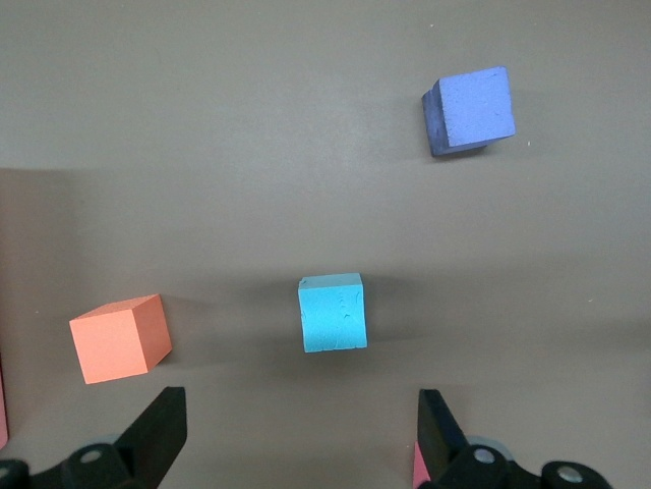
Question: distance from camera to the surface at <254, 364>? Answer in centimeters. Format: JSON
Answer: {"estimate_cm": 42.1}

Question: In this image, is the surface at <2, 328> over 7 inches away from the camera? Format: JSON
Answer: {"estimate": true}

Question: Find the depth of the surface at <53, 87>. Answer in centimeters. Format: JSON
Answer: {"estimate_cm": 38.7}

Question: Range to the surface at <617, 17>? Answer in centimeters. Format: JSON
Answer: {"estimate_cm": 38.2}

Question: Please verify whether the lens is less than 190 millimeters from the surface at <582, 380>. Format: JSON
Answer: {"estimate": false}

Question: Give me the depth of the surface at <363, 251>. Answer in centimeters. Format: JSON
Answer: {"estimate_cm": 40.7}

